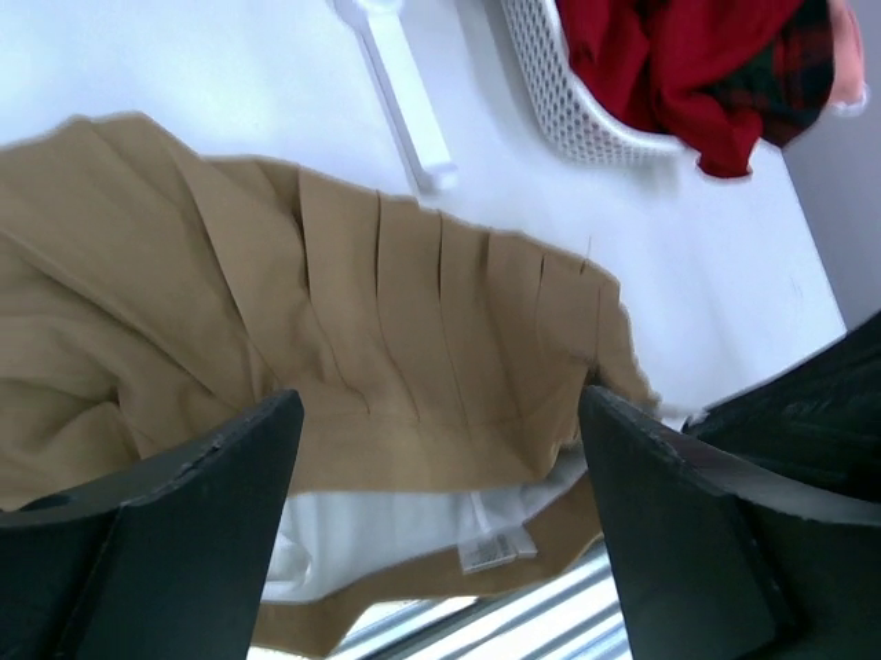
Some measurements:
Counting only the direction the gripper points, the white basket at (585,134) is ahead of the jaw tips by 0.35 m.
The left-right offset of the white basket with respect to the end effector is 0.13 m to the right.
